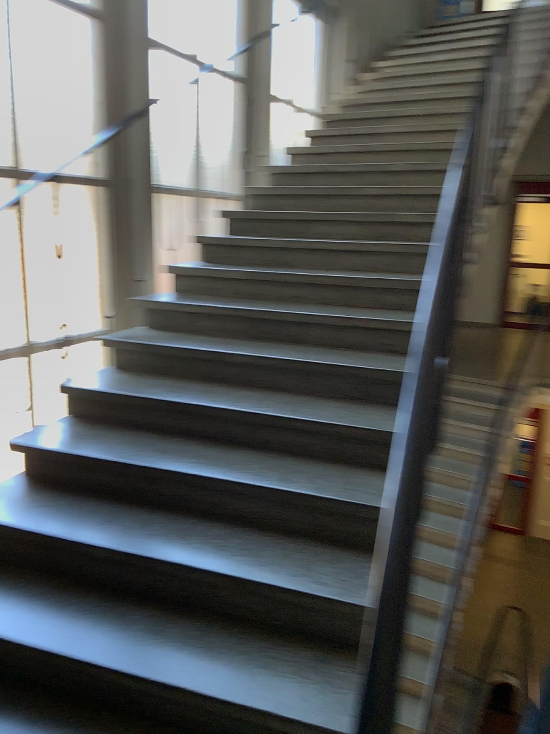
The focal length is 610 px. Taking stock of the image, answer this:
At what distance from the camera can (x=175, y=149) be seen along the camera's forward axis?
172 inches

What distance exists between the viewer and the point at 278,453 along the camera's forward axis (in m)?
2.36

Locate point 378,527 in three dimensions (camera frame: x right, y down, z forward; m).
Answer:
(0.17, 0.27, 0.98)

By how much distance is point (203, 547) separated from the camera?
6.49 feet

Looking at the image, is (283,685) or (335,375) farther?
(335,375)

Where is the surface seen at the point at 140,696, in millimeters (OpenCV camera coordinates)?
(-367, 928, 1676)

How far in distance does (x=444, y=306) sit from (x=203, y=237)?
6.36ft

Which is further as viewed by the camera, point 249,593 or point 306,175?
point 306,175

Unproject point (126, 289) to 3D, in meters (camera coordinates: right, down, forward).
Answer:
(-0.91, -0.43, 3.74)

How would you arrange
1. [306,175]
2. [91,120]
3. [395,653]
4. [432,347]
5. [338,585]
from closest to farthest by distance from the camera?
[395,653]
[338,585]
[432,347]
[91,120]
[306,175]

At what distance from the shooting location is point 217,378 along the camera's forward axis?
9.02 feet

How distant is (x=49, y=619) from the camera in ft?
6.05

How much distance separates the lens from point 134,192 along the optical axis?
344 cm

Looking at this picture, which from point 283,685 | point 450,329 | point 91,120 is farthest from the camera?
point 91,120

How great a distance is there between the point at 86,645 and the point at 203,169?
3.68 meters

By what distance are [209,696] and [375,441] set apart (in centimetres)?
104

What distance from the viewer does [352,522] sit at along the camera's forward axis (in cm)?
203

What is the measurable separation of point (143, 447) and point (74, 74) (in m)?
2.24

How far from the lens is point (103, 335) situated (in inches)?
114

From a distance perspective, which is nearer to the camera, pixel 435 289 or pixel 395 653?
pixel 395 653

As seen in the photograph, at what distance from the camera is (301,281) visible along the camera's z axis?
10.5ft

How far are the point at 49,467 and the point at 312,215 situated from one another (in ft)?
7.31

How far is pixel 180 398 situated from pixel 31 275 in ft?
3.00
